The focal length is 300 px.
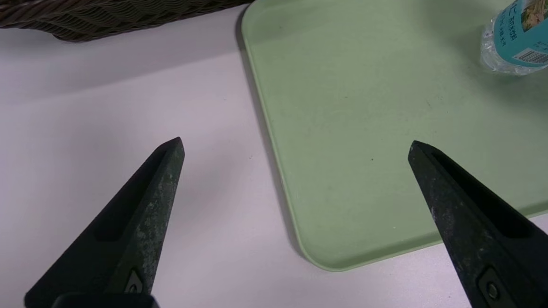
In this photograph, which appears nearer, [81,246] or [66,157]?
[81,246]

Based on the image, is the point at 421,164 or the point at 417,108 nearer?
the point at 421,164

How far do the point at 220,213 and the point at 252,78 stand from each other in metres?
0.133

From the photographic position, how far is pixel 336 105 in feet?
0.960

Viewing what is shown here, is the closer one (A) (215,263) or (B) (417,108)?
(A) (215,263)

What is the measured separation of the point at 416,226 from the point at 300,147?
5.02 inches

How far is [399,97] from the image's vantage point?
29.5 cm

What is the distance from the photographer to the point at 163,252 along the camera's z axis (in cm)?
26.9

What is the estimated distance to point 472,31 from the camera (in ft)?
1.011

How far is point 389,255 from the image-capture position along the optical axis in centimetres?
26.3

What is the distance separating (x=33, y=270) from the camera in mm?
264

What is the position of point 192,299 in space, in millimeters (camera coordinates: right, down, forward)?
(-71, 128, 262)

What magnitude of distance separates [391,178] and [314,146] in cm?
7.7

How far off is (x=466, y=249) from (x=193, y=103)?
0.842ft

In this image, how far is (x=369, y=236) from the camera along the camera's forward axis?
0.273m

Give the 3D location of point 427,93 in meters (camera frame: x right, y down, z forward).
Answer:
(0.150, -0.059, 0.296)

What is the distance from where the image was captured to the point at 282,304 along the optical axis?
26.3 centimetres
